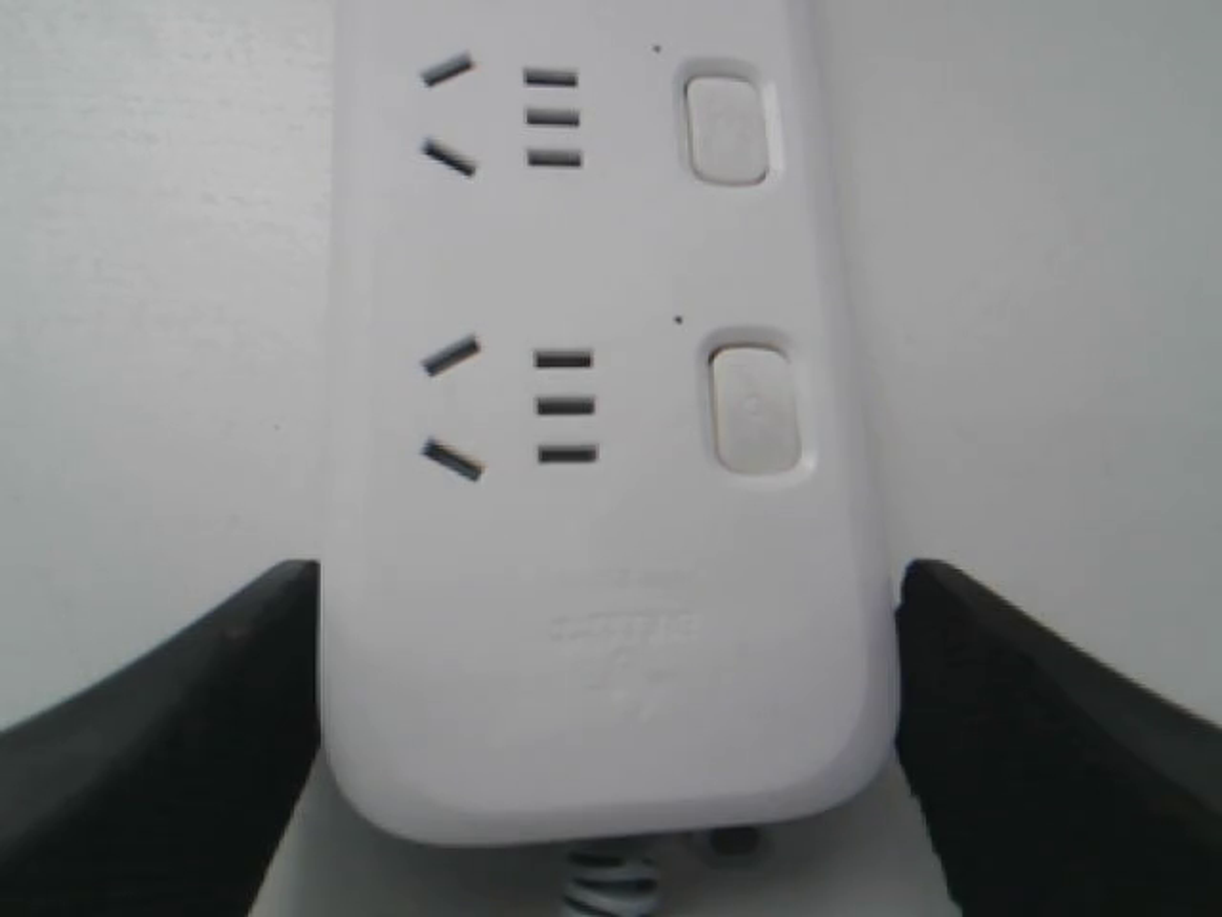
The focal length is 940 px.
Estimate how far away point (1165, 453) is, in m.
0.163
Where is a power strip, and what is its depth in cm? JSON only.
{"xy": [608, 597], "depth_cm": 11.4}
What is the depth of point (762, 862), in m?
0.135
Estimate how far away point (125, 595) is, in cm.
13.2
